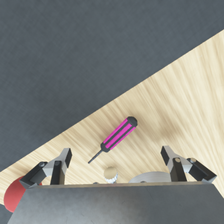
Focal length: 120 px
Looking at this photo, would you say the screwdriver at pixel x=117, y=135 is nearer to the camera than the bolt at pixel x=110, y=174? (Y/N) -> Y
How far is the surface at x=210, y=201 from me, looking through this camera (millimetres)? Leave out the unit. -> 70
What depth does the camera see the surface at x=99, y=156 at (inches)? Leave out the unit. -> 6.3
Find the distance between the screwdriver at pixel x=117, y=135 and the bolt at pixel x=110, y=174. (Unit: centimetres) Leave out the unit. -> 6.9
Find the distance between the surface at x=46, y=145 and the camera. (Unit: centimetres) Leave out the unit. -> 15.0
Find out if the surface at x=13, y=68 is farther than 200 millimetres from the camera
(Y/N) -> N
